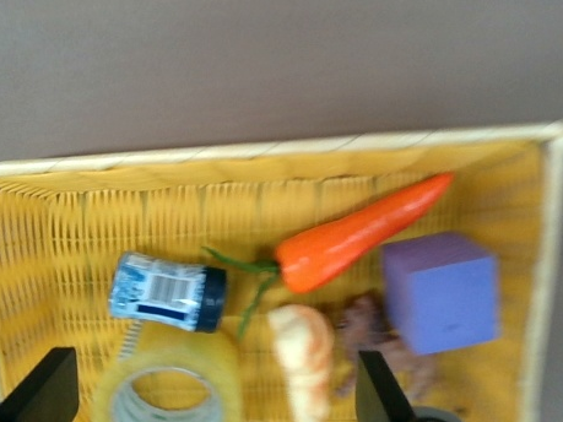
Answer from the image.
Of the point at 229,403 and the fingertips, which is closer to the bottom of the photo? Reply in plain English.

The point at 229,403 is closer to the bottom edge than the fingertips.

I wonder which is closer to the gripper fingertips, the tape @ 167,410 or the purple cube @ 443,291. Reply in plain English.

It's the purple cube that's closer.

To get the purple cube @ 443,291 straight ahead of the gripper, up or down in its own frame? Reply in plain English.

It's down in the gripper's frame.

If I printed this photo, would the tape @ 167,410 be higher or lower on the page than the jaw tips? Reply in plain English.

The tape @ 167,410 is lower in the photo.

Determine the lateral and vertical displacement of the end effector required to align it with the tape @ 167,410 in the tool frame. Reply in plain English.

The gripper should go 0.061 m left and 0.158 m down.

